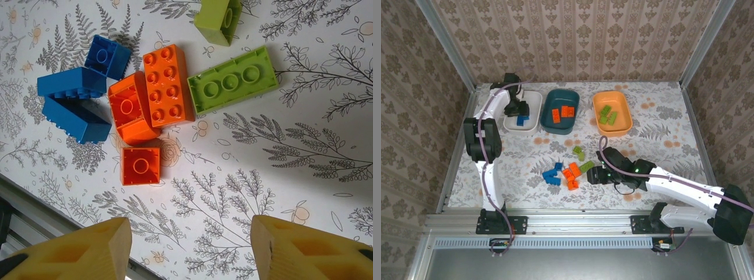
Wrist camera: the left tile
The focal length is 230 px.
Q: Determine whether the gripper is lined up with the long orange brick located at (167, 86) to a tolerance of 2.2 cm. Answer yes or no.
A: no
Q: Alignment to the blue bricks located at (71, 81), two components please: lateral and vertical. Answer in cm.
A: left by 11.0 cm and up by 3.1 cm
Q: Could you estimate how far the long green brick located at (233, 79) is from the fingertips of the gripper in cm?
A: 12.0 cm
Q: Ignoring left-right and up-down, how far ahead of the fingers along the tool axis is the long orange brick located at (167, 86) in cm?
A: 11.7 cm
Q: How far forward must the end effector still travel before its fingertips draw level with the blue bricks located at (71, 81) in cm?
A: 14.7 cm
